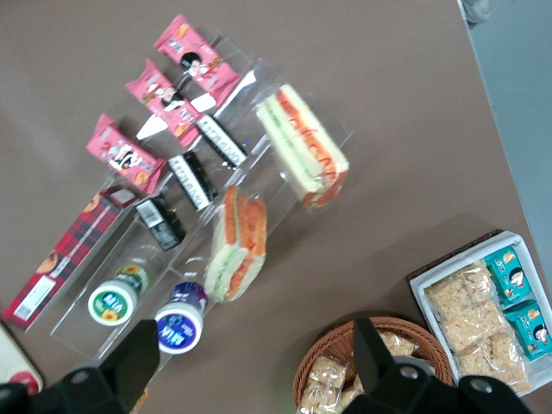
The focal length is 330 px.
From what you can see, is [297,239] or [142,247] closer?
[142,247]

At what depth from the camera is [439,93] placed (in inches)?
22.18

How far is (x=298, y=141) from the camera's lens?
348 millimetres

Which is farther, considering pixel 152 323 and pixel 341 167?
pixel 341 167

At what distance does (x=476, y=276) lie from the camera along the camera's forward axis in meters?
0.557

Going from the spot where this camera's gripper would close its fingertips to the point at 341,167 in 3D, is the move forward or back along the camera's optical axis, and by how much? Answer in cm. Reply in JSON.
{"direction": "forward", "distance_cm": 16.7}

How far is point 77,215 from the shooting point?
56.0cm

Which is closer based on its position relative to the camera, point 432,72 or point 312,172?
point 312,172

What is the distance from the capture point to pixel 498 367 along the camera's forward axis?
1.935 feet

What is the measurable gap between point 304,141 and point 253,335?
42.5 cm

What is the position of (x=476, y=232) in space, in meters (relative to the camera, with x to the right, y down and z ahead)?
(0.365, 0.046, 0.613)

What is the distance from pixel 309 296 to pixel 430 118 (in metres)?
0.383

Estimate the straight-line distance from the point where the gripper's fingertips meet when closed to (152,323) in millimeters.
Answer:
47

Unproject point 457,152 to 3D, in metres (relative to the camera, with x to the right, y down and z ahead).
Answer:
(0.314, -0.098, 0.583)

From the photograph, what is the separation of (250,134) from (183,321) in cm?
31.6

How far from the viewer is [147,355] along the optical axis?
127 mm

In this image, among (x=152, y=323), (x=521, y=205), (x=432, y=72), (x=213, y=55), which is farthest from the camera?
(x=521, y=205)

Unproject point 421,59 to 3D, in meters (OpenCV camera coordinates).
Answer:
(0.237, -0.247, 0.552)

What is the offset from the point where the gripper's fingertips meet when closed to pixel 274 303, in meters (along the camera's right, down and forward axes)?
(0.000, 0.124, 0.462)

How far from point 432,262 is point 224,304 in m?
0.395

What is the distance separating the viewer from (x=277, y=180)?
22.51 inches

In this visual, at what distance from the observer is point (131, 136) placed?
543mm

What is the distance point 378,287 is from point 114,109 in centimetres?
55.5

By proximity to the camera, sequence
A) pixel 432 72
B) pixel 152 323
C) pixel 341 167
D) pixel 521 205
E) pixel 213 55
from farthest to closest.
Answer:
1. pixel 521 205
2. pixel 432 72
3. pixel 213 55
4. pixel 341 167
5. pixel 152 323

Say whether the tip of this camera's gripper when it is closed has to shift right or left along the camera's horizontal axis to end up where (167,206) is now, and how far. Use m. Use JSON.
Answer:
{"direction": "left", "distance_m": 0.142}

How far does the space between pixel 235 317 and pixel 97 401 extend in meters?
0.559

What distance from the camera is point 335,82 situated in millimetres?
550
